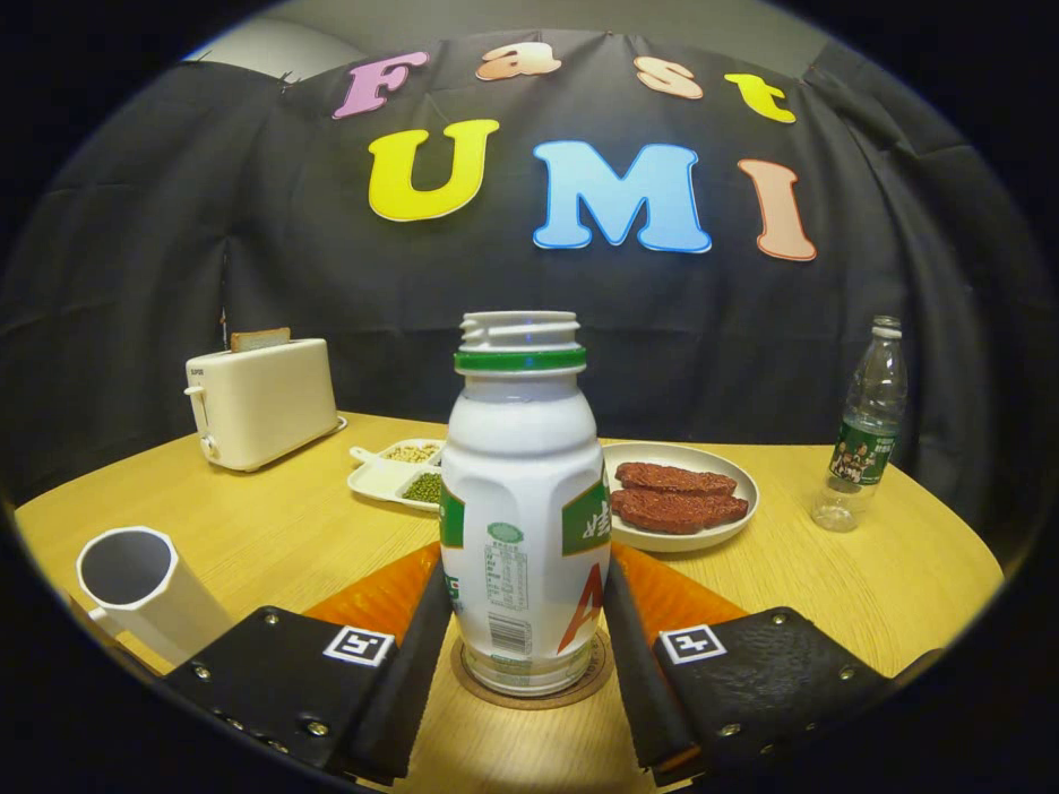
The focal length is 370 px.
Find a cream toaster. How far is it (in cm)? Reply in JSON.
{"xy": [260, 402], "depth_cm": 42.0}
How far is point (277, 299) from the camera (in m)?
0.818
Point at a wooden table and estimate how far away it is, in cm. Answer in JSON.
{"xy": [274, 523], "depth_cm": 30.3}
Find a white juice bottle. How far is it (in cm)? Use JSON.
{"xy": [524, 500], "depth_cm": 9.3}
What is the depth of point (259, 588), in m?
0.203
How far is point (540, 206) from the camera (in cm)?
66.9
